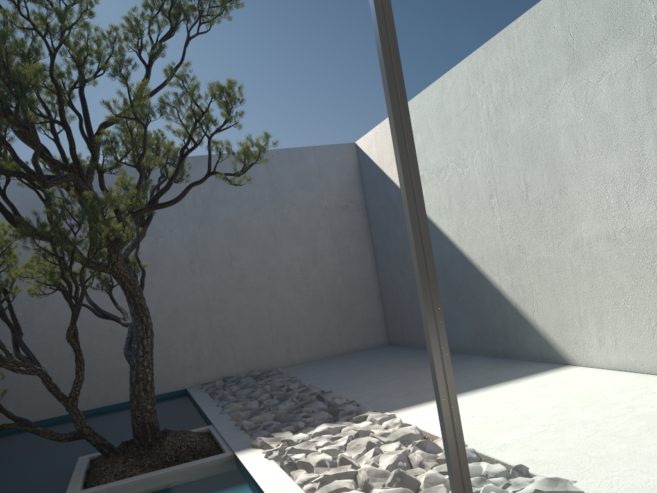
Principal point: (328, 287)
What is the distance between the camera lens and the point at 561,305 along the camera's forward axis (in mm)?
1381

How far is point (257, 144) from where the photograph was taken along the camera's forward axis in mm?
3088

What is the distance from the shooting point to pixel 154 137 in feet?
13.8

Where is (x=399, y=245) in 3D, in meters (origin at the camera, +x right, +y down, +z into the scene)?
(0.86, -0.51, 6.90)

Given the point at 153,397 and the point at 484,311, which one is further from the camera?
the point at 153,397

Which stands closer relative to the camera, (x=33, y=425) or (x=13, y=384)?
(x=33, y=425)

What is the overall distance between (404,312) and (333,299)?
957 mm

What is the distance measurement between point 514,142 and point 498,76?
0.53 ft

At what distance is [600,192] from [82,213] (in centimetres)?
269

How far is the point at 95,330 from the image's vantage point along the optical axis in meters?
6.45

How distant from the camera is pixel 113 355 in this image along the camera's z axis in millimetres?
6504

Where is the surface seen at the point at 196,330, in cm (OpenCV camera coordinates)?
(-159, 52, 682)

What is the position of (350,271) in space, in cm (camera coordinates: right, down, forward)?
(29, -22, 751)

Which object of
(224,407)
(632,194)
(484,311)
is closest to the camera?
(484,311)

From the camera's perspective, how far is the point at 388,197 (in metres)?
6.97

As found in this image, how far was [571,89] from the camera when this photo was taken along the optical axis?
56.0 inches

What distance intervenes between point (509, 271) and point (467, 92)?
43cm

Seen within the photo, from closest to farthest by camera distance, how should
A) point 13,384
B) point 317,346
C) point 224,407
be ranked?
1. point 224,407
2. point 13,384
3. point 317,346

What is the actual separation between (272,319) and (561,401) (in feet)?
19.4

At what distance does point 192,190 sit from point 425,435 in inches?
182

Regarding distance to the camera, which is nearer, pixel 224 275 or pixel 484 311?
pixel 484 311

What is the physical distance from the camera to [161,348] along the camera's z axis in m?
6.68

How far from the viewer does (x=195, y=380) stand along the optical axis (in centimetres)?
679
